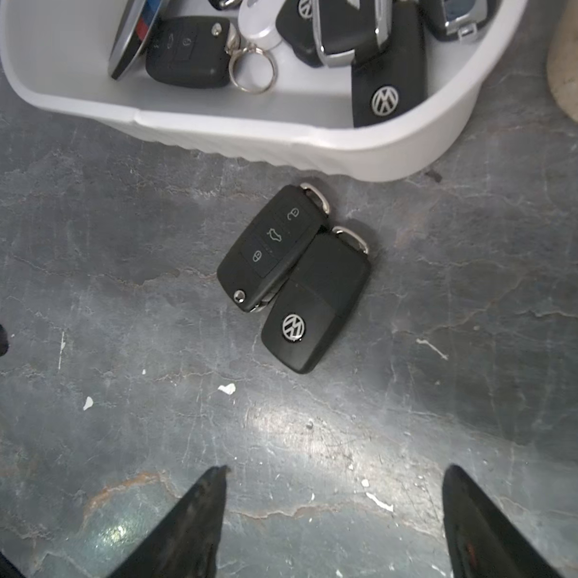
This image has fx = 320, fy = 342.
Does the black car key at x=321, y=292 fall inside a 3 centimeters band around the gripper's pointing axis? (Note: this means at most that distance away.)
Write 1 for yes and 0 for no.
1
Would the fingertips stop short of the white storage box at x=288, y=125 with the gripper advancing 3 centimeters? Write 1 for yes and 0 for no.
1
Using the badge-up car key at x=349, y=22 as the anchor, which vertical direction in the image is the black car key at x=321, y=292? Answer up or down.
down
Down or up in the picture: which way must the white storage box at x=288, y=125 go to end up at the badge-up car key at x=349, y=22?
up
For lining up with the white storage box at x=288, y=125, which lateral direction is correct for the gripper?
left
